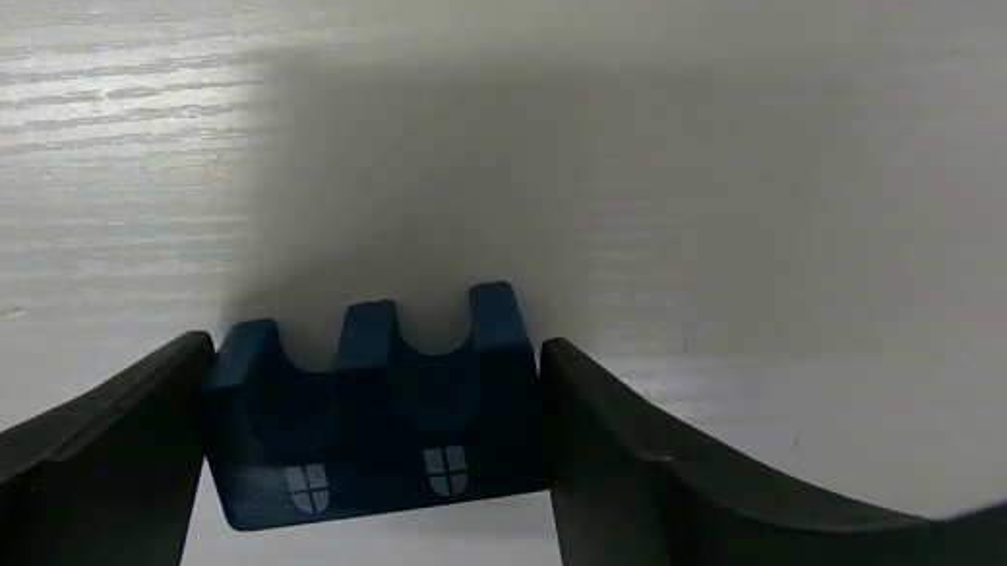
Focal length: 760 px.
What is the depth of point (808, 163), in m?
0.141
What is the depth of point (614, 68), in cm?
13.7
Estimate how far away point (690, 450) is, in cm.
8.8
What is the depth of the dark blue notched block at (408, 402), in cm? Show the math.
Real size: about 5.7 cm
Edge pixels: (207, 432), (538, 383)
Size in the image = sqrt((538 - 207)^2 + (432 - 383)^2) = 335 px
Depth = focal length * real size / size in the image = 760 * 5.7 / 335 = 12.9 cm
